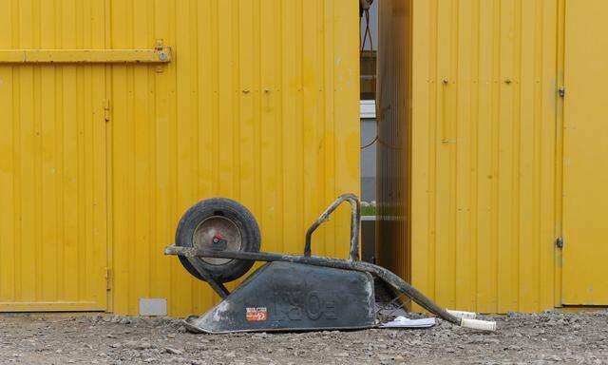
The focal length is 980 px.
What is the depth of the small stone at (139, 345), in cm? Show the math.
Edge pixels: (124, 344), (151, 346)
Real size ≈ 17.4 cm
Size in pixels = √((151 - 124)² + (346 - 344)²) = 27 px
Depth = focal length × real size / size in pixels = 980 × 17.4 / 27 = 631.6 cm
